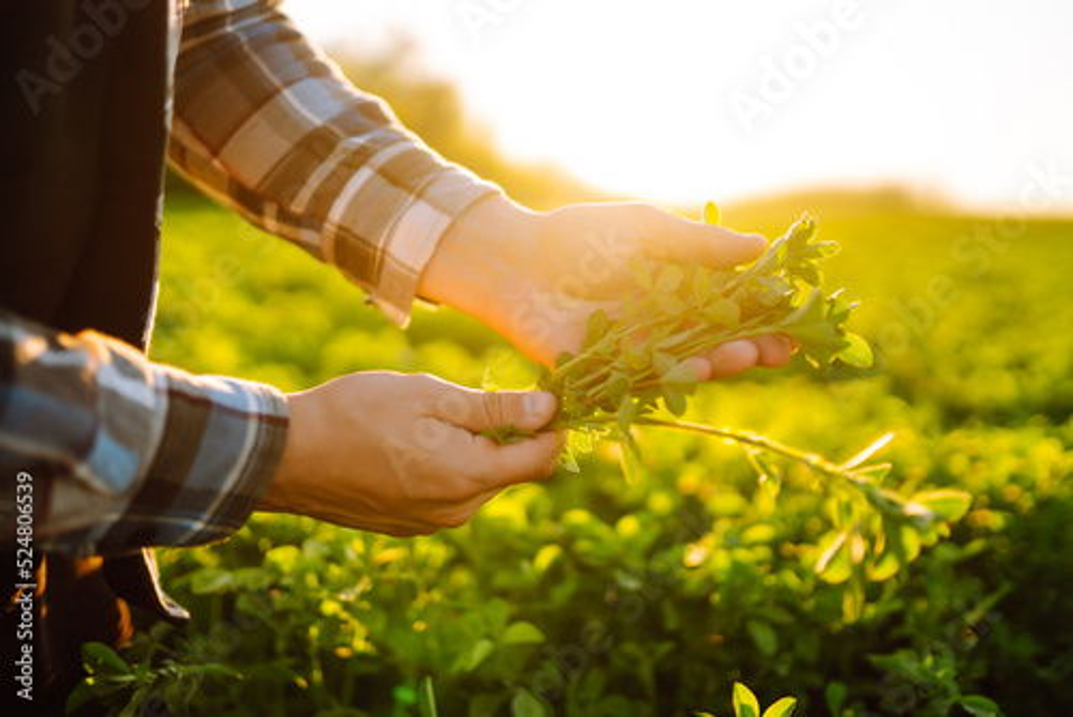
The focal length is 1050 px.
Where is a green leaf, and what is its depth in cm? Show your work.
Pixel: (945, 503)
Edges: (910, 499), (968, 505)
Size in pixels = sqrt((968 - 910)^2 + (505 - 499)^2) = 58 px
Actual size ≈ 2.9 cm
Depth = focal length * actual size / size in pixels = 1050 * 2.9 / 58 = 52.5 cm
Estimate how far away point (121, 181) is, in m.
0.53
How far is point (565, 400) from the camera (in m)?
0.56
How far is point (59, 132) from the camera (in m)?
0.50
